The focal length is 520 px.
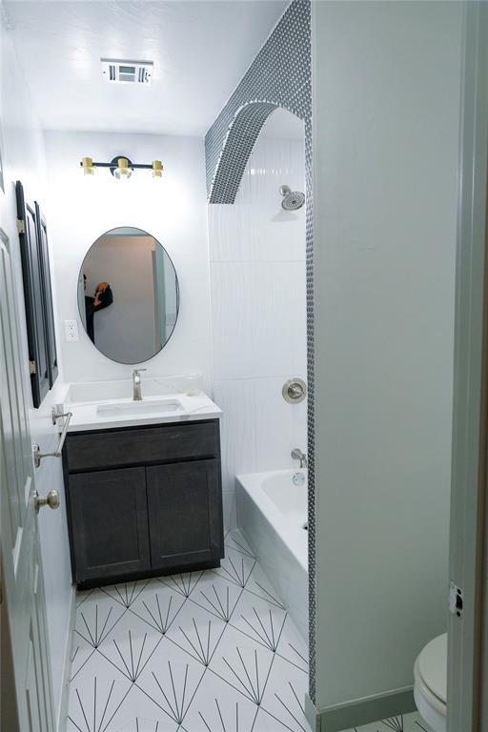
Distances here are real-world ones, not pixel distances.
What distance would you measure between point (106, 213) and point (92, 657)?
227cm

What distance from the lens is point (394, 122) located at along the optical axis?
1651mm

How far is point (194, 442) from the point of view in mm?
2725

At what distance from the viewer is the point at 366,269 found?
1.68 meters

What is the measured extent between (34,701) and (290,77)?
1.90m

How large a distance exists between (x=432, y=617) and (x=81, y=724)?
1304 millimetres

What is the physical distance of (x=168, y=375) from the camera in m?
3.22

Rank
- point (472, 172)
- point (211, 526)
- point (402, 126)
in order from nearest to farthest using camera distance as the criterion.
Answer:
point (472, 172), point (402, 126), point (211, 526)

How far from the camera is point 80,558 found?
8.55ft

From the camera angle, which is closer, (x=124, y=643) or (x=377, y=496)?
(x=377, y=496)

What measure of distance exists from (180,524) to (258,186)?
6.68 feet

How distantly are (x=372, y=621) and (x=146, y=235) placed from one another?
2.32 metres

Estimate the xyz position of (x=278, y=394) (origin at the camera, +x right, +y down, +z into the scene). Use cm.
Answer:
(22, 18, 336)

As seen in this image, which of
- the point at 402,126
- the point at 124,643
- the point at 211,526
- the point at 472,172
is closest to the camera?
the point at 472,172

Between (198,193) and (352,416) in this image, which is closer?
(352,416)

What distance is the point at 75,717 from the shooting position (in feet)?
6.20

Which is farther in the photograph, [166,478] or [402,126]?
[166,478]

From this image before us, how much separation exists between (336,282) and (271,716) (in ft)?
5.09

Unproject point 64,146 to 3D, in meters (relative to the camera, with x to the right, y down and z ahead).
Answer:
(-1.00, -1.23, 2.91)

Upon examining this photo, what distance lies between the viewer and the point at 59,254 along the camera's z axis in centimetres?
297

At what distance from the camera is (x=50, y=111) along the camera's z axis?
260 cm

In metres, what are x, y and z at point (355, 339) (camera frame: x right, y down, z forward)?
(0.36, -0.09, 1.70)

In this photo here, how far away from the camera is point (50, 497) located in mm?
1343
